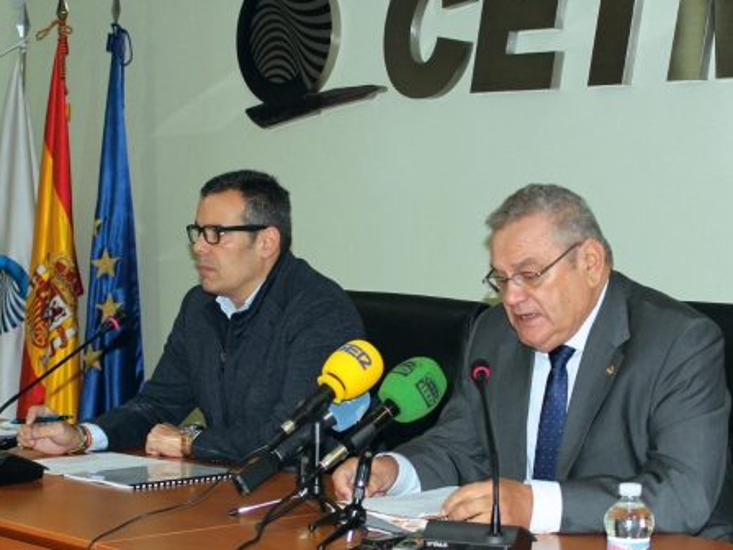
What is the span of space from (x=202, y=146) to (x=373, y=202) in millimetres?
858

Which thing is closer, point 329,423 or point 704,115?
point 329,423

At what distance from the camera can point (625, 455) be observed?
2378mm

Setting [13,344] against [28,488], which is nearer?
[28,488]

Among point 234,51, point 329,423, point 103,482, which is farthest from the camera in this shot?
point 234,51

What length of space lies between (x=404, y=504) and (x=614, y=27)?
1.74 meters

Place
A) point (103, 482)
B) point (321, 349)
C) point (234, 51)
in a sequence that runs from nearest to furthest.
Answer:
point (103, 482) < point (321, 349) < point (234, 51)

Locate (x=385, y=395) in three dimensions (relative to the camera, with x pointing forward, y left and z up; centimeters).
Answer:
(209, -3, -20)

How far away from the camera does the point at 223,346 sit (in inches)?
130

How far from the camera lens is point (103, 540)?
1.98 metres

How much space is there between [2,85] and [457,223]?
7.63 ft

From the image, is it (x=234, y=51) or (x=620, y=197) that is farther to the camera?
(x=234, y=51)

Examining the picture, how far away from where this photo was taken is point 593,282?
2445 mm

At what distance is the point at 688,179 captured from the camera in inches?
130

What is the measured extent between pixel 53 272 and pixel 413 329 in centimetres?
218

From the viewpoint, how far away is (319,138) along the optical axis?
422cm

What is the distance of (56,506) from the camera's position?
225 cm

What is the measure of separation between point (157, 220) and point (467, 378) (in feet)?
7.61

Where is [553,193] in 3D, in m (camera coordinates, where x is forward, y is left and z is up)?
(2.40, -0.36, 0.16)

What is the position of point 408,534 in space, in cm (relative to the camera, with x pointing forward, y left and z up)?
(198, -7, -41)

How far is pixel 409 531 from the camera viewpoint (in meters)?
2.00

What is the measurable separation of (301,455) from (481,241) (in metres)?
1.79

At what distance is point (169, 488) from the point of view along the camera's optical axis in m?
2.45
